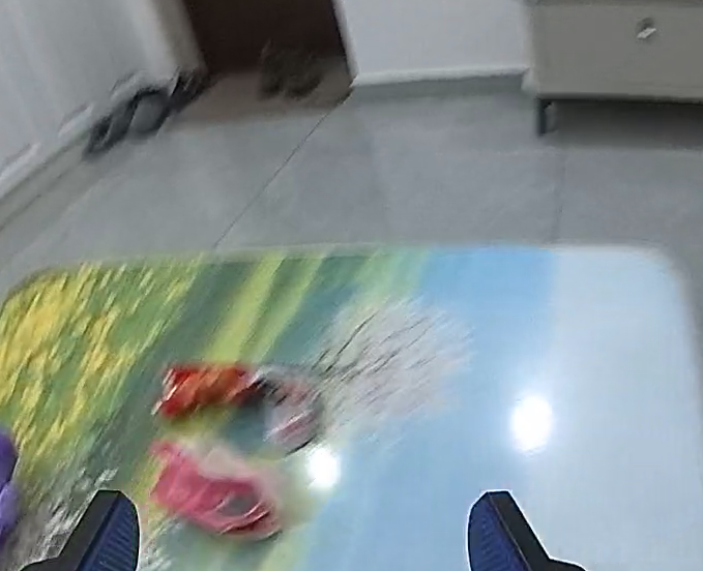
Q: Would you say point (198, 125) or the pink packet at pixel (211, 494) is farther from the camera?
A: Point (198, 125).
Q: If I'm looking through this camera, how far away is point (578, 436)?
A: 30 cm.
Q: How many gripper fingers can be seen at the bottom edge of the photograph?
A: Two gripper fingers can be seen at the bottom edge.
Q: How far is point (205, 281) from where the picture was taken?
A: 49 cm.
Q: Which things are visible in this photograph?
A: Printed tabletop, small wrapped items, shoes, cabinet, gripper fingers.
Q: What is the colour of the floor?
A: The floor is grey.
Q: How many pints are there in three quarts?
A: There are six pints in three quarts.
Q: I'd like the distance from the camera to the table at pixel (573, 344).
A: 35 cm.
